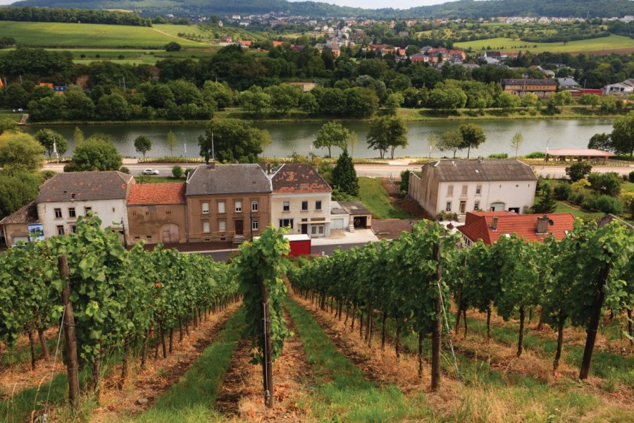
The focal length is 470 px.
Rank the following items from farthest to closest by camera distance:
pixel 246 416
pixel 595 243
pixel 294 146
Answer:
pixel 294 146
pixel 595 243
pixel 246 416

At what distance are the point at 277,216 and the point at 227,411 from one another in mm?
31380

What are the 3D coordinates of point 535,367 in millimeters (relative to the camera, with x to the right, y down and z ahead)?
(5956, 4248, 12891)

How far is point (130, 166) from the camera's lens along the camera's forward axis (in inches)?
2270

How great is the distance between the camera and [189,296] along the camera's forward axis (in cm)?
1622

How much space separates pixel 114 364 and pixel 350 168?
3864 cm

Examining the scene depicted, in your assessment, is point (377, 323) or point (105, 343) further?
point (377, 323)

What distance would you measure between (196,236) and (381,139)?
34.2 metres

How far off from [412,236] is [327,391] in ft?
14.5

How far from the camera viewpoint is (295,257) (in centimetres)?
3766

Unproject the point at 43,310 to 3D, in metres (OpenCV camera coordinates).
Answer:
(-8.04, 2.91, 13.91)

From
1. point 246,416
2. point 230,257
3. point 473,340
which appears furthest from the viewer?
point 230,257

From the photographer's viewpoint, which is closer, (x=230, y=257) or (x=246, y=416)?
(x=246, y=416)

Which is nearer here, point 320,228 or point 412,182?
point 320,228

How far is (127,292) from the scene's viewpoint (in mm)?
11539

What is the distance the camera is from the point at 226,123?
5544cm

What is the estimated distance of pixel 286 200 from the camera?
40.8 meters

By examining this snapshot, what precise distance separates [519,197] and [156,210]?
3339 centimetres

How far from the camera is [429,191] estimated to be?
152 feet

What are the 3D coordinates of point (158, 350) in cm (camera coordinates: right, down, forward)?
(-525, 458, 1566)

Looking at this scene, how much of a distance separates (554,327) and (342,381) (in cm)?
696

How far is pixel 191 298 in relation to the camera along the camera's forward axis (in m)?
16.7

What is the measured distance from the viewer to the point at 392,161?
64.1 m
